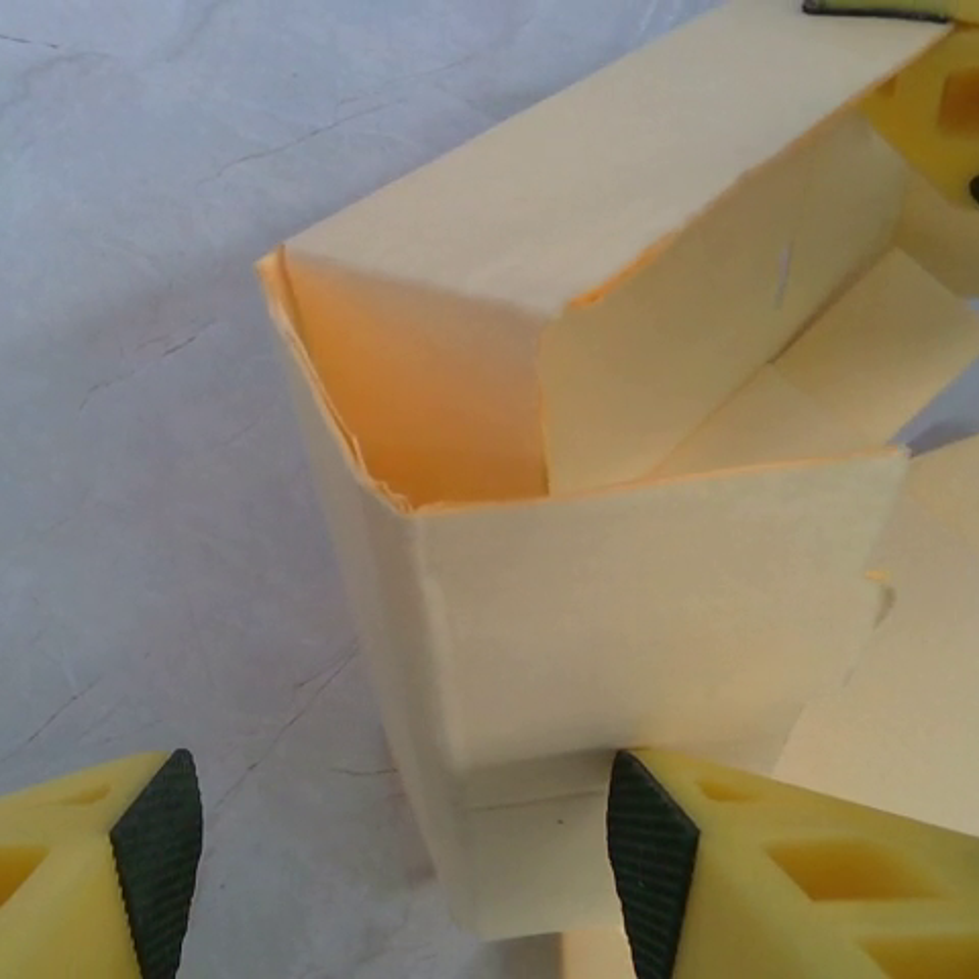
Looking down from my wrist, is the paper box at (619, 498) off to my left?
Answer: No
